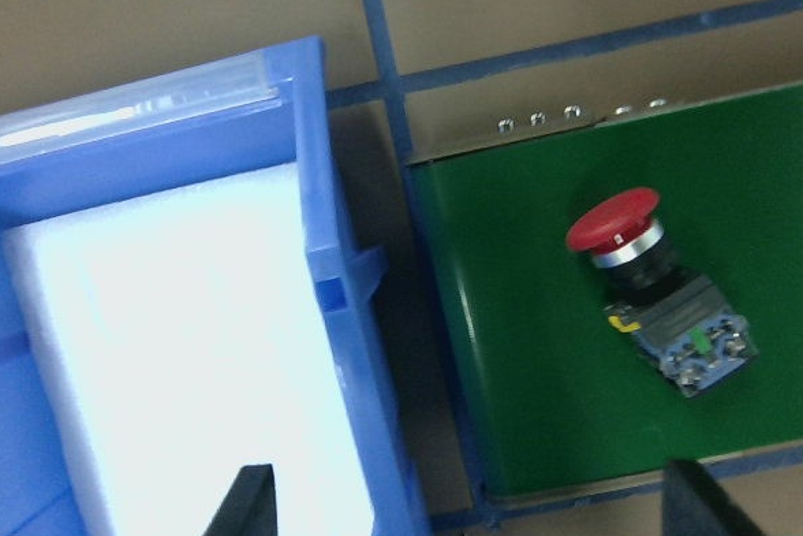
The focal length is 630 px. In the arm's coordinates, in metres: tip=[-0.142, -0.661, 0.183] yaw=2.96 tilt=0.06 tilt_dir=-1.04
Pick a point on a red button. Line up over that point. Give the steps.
Red button: pixel (619, 219)
Going straight down, the gripper lands at: (453, 363)
Error right in the image ≈ 0.066 m
Error up in the image ≈ 0.063 m
Image right, in the arm's axes = (cos(yaw), sin(yaw)) = (cos(2.96), sin(2.96)) = (-0.984, 0.181)
Image up, in the arm's axes = (-sin(yaw), cos(yaw)) = (-0.181, -0.984)
Move = error right × image right + error up × image up = 0.066 × (-0.984, 0.181) + 0.063 × (-0.181, -0.984) = (-0.076, -0.050) m
Goal = tip + move = (-0.142, -0.661) + (-0.076, -0.050) = (-0.218, -0.711) m
Distance to move = √((-0.076)² + (-0.050)²) = 0.091 m
Lined up before the move (within 0.02 m)? 0.091 ≥ 0.02, so no
